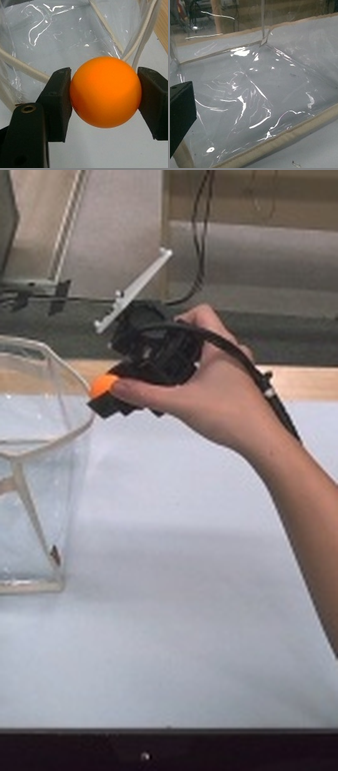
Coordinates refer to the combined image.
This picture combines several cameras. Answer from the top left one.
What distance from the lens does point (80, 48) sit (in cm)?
36.0

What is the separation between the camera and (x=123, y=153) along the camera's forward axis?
29.1 centimetres

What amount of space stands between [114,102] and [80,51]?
28.2 centimetres

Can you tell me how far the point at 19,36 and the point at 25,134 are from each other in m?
0.36

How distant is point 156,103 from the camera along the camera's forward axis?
0.08m

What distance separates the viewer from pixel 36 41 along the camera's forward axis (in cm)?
36.9

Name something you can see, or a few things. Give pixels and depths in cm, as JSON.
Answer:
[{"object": "orange ball", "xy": [106, 92], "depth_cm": 9.0}]

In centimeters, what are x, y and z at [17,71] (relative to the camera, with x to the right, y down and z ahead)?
(-13.6, -2.5, 34.8)

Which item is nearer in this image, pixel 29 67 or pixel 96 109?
pixel 96 109

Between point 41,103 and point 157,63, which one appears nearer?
point 41,103

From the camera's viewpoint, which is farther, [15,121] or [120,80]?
[120,80]

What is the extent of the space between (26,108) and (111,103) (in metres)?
0.04

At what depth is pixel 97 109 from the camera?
90 mm

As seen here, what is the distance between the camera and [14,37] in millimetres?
373

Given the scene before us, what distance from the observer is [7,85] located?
0.21 meters

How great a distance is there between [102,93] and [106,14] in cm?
34.6

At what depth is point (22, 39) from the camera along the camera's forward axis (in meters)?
0.37

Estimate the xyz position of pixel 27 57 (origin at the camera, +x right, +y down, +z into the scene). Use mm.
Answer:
(-119, -56, 356)
